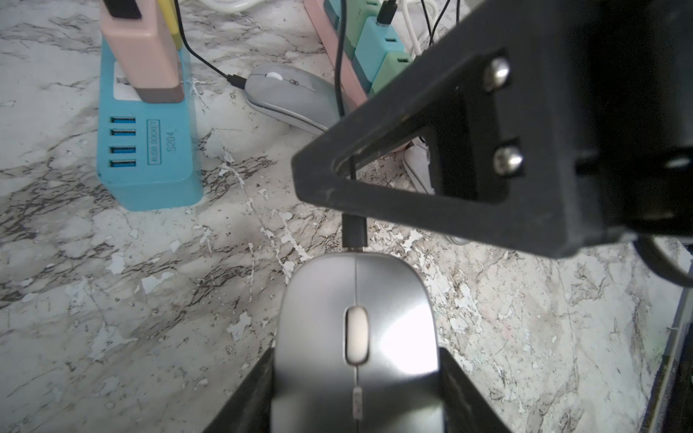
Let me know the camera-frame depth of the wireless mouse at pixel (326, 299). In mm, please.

82mm

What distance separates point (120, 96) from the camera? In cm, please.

16.3cm

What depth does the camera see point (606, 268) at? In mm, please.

316mm

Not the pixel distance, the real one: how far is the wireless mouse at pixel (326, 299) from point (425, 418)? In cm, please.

4.6cm

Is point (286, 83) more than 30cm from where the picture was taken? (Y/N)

N

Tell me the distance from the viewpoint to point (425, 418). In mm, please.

75mm

